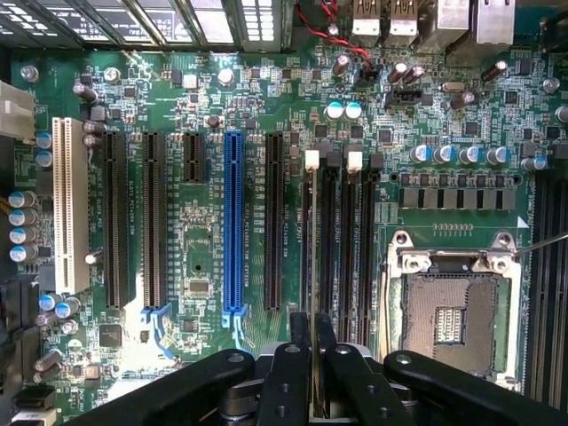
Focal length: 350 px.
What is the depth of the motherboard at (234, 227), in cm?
18.2
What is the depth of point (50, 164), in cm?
17.2
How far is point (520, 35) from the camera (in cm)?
17.6
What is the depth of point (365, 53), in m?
0.156
